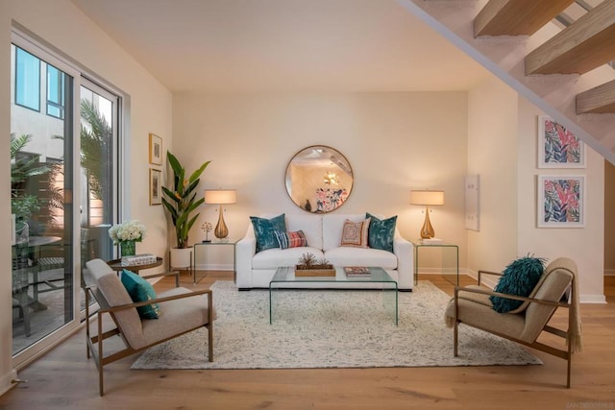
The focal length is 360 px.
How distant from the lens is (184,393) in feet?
6.96

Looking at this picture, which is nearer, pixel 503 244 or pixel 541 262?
pixel 541 262

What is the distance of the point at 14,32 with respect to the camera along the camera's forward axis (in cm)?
244

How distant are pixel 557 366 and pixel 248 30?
3690mm

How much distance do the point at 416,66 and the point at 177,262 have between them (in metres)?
4.06

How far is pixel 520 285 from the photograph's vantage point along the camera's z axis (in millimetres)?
2359

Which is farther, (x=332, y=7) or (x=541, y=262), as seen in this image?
(x=332, y=7)

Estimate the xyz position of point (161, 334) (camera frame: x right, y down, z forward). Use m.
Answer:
(-0.95, 0.84, 2.32)

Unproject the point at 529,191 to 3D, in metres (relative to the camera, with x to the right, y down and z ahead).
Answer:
(2.44, -0.15, 3.93)

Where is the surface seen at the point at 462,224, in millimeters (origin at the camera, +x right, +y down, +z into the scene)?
(2318, 287, 5336)

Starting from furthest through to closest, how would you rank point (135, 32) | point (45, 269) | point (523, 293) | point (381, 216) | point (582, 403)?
point (381, 216) → point (135, 32) → point (45, 269) → point (523, 293) → point (582, 403)

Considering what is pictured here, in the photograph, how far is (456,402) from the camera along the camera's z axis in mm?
2018

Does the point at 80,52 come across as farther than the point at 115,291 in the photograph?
Yes

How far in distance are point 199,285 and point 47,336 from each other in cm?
193

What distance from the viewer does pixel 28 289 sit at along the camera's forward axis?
2613 millimetres

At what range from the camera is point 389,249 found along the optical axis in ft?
14.9

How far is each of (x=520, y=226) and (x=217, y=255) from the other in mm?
4067

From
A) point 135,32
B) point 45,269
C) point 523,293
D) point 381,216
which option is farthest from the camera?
point 381,216

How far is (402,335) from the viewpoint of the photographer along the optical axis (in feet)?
9.56

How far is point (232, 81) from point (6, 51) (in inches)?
112

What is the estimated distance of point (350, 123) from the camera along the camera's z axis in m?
5.36

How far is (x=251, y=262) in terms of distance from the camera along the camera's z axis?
4.30 meters

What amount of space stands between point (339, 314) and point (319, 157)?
8.55 feet
